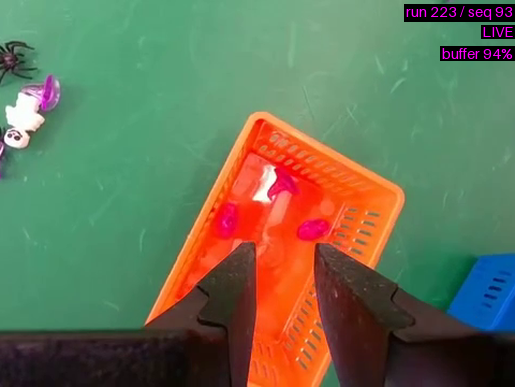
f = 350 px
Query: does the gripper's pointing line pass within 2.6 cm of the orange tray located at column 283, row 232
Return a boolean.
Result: false
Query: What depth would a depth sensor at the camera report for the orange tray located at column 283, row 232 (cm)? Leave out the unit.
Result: 26.6
